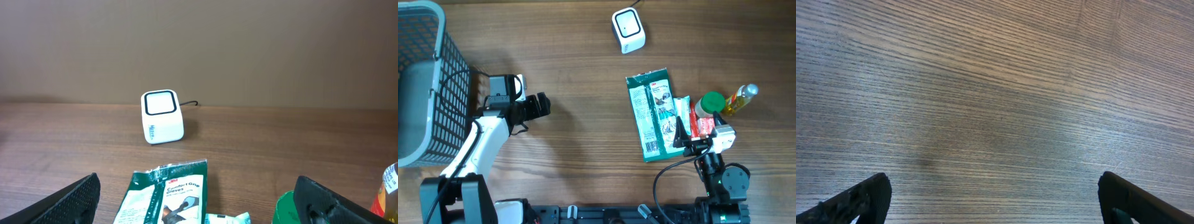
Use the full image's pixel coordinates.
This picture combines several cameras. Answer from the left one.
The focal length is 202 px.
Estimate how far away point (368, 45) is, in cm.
50.1
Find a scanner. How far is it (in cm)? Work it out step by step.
Location: (162, 116)
Edges: (142, 119), (181, 113)
Apparent size = √((181 - 142)² + (119 - 113)²) = 39 px
Real size ≈ 8.8 cm
Distance = focal length × real size / apparent size = 202 × 8.8 / 39 = 45.6 cm
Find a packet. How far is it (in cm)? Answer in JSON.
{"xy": [166, 199], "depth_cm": 28.5}
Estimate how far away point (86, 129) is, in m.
0.537
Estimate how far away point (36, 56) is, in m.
0.671
